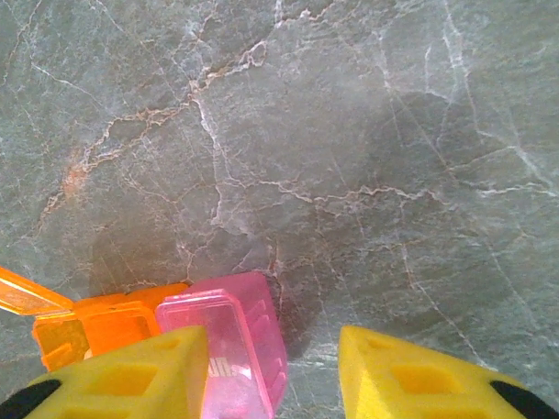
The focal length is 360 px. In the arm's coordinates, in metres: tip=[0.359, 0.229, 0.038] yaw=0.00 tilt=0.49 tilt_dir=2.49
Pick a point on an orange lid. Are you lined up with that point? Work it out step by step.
Orange lid: at (0, 288)
Where the gripper would land: (298, 312)
Gap right in the image ~ -0.076 m
Gap up in the image ~ 0.011 m
Image right, in the arm's axes = (cos(yaw), sin(yaw)) = (cos(0.00), sin(0.00)) = (1.000, 0.000)
Image up, in the arm's axes = (-sin(yaw), cos(yaw)) = (0.000, 1.000)
Move = gap right * image right + gap up * image up = -0.076 * (1.000, 0.000) + 0.011 * (0.000, 1.000) = (-0.076, 0.011) m
Goal = tip + move = (0.359, 0.229) + (-0.076, 0.011) = (0.283, 0.240) m
Length of the move = sqrt((-0.076)**2 + 0.011**2) = 0.077 m
Lined up (within 0.02 m)? 0.077 >= 0.02, so no
